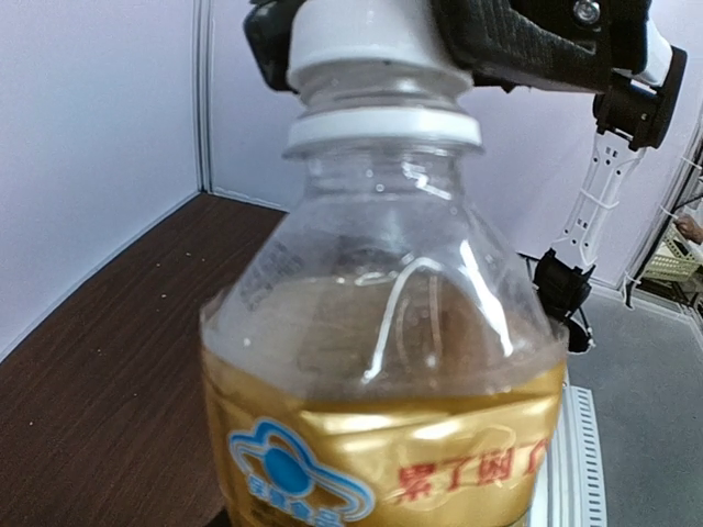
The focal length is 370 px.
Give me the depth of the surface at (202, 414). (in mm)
378
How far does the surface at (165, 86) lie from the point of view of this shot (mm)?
598
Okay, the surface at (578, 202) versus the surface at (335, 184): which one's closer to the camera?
surface at (335, 184)
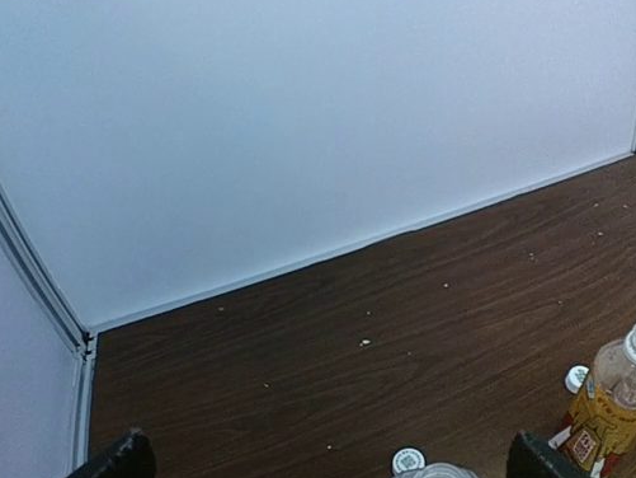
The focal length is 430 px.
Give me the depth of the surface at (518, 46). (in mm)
581
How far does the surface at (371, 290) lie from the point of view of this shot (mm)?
565
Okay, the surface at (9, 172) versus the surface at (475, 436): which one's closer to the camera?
surface at (475, 436)
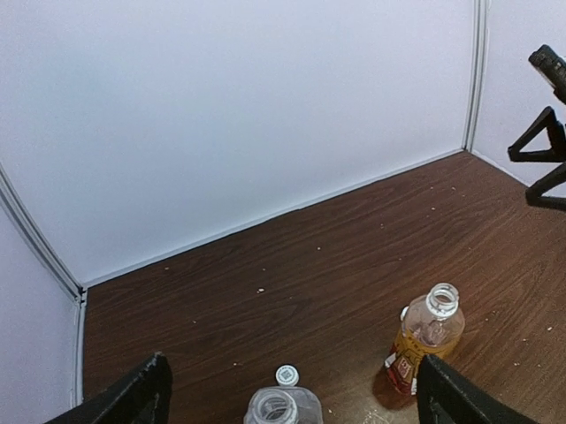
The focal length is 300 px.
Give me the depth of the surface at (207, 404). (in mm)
346
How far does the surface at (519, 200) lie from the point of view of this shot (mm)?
590
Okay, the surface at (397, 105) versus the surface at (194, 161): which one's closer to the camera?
surface at (194, 161)
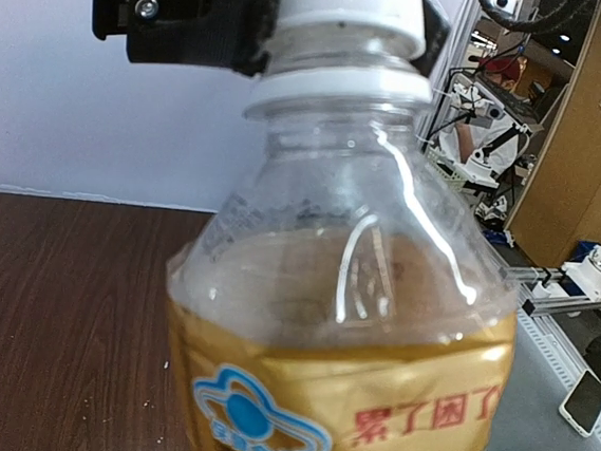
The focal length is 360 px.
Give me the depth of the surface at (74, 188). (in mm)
666
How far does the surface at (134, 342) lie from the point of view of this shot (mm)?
409
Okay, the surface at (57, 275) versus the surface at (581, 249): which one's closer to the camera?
surface at (57, 275)
